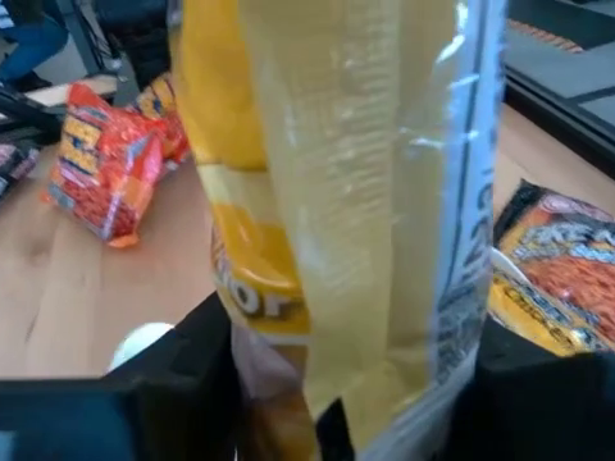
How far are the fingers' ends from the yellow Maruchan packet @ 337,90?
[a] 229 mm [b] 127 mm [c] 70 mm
c
